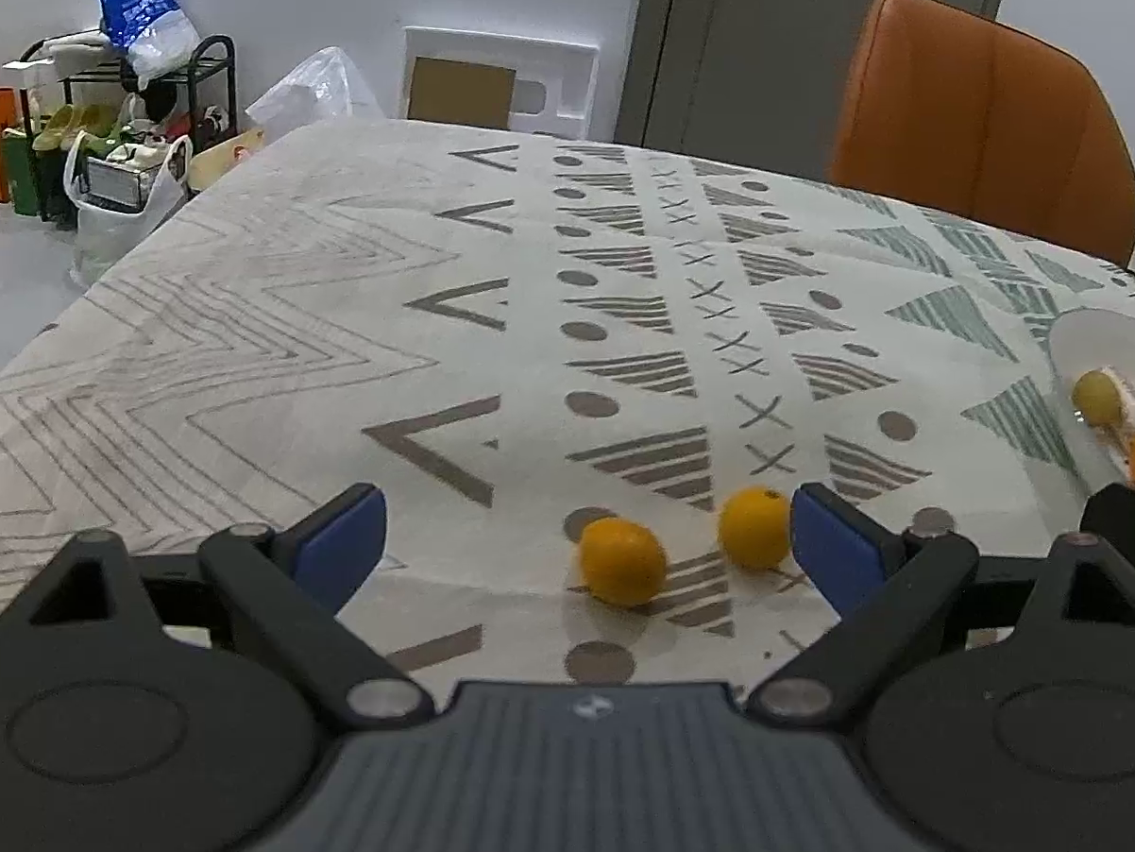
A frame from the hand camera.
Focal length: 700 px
Looking at this image, is the small orange fruit @ x=621, y=558 too wide for a gripper whose fingers open to 0.056 m? Answer yes or no.
Answer: No
Toward the small orange fruit @ x=621, y=558: does the yellow-green round fruit @ x=1098, y=400 go closer to the camera or farther from the camera?
Answer: Closer
From the yellow-green round fruit @ x=1098, y=400 to the white bowl @ x=1104, y=340: what is the 3D move in camera-relative left/right, up/down and forward/back?
Answer: Right by 0.036 m, up by 0.028 m and forward by 0.037 m
